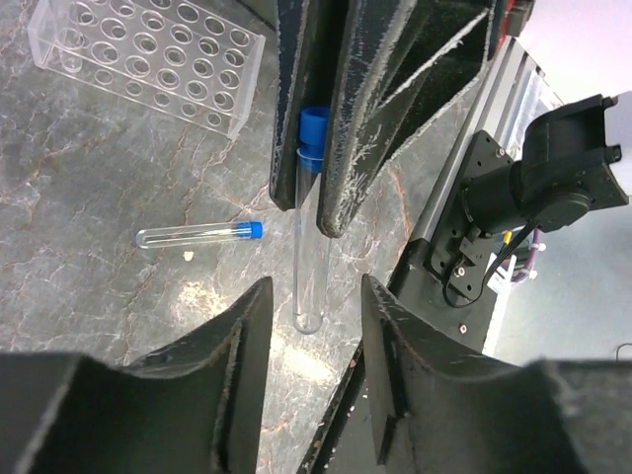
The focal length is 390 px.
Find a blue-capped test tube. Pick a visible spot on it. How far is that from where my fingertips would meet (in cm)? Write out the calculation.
Where the fingertips would meet: pixel (317, 286), depth ≈ 14.9 cm
Blue-capped test tube: pixel (233, 231), depth ≈ 28.3 cm
Ahead = object depth - fingertip depth = 28.3 - 14.9 = 13.4 cm
Right of the fingertips ≈ -6.3 cm
Down from the fingertips ≈ -2.3 cm
Distance = √(ahead² + right² + down²) = √(13.4² + (-6.3)² + (-2.3)²) = 15.0 cm
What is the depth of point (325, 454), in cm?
28.3
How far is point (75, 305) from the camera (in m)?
0.227
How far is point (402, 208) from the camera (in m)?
0.374
